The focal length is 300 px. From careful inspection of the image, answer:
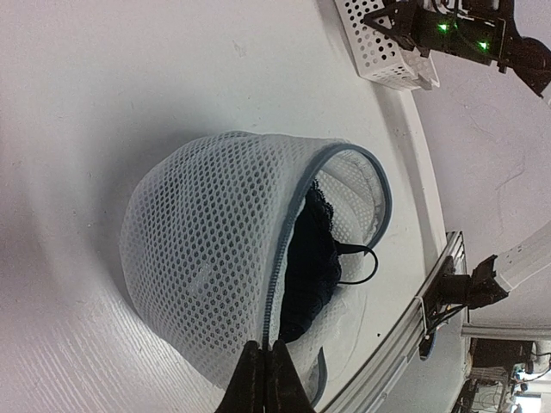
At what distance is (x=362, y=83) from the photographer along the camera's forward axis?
433 mm

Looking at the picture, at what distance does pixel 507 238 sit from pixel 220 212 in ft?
2.456

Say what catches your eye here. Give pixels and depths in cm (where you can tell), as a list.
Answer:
- black bra [310,268]: 19.8 cm
- mesh wall [199,259]
- basket [379,52]: 39.1 cm

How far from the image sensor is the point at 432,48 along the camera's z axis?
1.053 ft

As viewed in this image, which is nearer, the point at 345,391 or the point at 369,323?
the point at 345,391

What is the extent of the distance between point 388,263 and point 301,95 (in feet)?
0.909

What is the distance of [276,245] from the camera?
0.102 metres

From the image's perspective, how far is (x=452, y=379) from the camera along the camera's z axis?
0.643 metres

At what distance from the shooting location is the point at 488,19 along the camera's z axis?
0.239 m

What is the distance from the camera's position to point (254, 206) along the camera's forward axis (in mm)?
110

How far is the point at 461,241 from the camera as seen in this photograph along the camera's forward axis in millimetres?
646

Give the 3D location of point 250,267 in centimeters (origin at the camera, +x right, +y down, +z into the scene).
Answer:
(-0.7, 2.3, 10.5)

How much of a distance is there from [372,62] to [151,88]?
34.0cm

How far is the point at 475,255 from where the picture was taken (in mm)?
625

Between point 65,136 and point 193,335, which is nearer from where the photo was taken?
point 193,335

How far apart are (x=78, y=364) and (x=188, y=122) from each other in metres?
0.208

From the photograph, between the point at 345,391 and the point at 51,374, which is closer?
the point at 51,374

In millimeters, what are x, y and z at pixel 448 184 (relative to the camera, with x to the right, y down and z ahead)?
(439, -43, 628)
